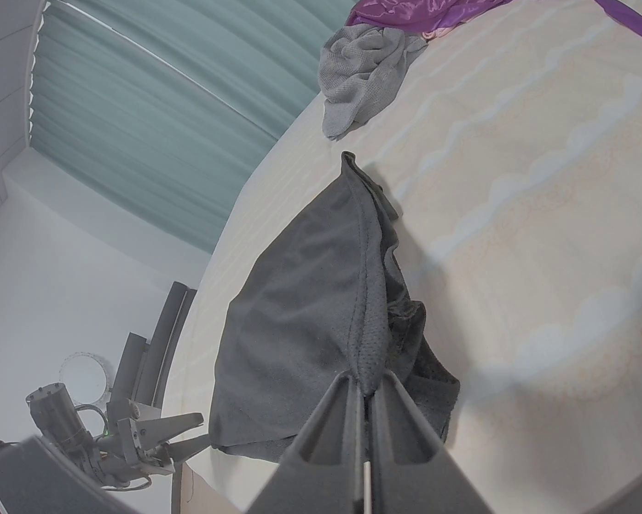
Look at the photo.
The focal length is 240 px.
Prompt: In three-dimensional space, how far apart are the spot at x=220, y=50 and the spot at x=488, y=308, in cm? Leave out the unit.
Response: 182.3

Prompt: So how far away from us is the spot at x=488, y=308 in this picture, in cm? Leave out the unit.
Response: 9.0

Prompt: which is deeper the spot at x=220, y=50 or the spot at x=477, y=347
Response: spot at x=220, y=50

Prompt: distance from camera to the spot at x=177, y=237, in cm? Leave out the unit.
Response: 249.8

Prompt: Which is the more distant of the spot at x=353, y=131 and the spot at x=396, y=396?
Response: spot at x=353, y=131

